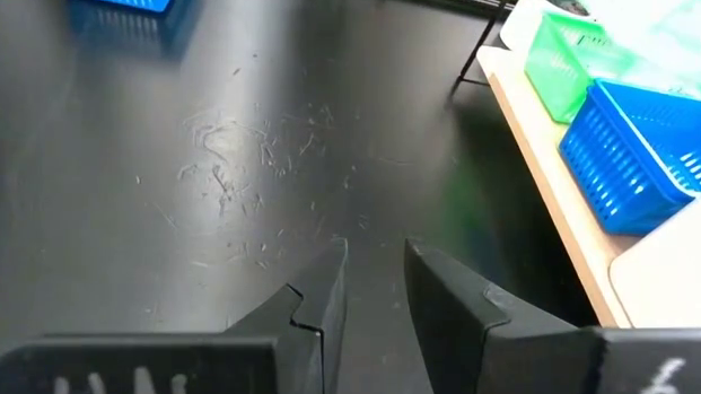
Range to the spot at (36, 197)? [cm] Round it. 23
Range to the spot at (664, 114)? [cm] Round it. 31
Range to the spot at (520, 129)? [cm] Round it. 34
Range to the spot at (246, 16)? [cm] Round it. 41
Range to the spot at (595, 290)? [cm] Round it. 25
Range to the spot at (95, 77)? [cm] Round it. 30
